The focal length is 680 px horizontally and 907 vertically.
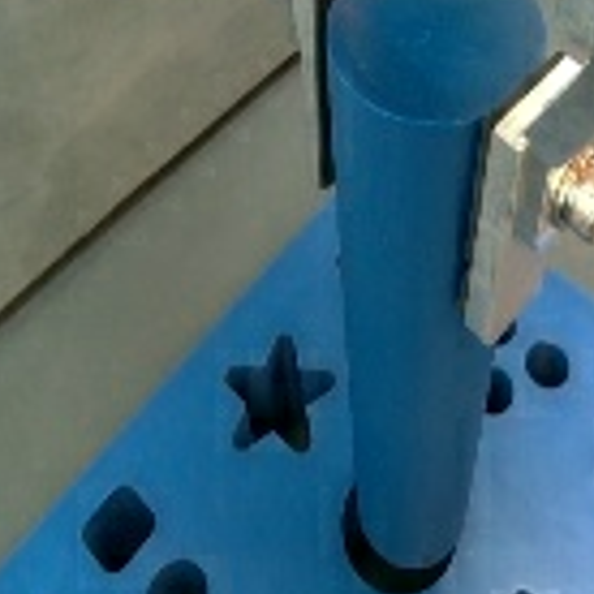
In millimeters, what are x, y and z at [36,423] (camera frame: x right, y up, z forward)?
(-127, -47, 344)

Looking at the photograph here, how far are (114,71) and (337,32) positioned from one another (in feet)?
1.012

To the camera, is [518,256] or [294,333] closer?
[518,256]

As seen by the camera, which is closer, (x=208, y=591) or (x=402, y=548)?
(x=402, y=548)

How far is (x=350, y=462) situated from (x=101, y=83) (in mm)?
240

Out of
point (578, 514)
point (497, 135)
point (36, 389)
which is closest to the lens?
point (497, 135)

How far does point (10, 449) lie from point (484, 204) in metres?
0.286

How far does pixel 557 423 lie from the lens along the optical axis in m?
0.255

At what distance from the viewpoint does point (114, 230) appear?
0.404m

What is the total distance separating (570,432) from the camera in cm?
25.3

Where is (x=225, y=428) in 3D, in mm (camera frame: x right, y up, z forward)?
(-28, -40, 273)

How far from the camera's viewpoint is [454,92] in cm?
11.6

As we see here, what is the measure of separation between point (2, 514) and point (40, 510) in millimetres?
18

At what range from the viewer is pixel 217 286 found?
0.375 meters

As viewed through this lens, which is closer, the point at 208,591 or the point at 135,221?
the point at 208,591

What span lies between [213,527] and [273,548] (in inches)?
0.94

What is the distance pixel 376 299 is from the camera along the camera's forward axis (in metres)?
0.144

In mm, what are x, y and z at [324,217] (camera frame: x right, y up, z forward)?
(14, 28, 325)

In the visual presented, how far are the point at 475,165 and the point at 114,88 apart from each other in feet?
1.070

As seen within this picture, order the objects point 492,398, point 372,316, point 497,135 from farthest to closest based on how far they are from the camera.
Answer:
point 492,398, point 372,316, point 497,135

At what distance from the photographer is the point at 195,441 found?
27.1cm

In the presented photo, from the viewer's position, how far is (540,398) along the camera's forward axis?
0.861 feet

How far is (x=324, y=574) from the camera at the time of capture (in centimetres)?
23.7
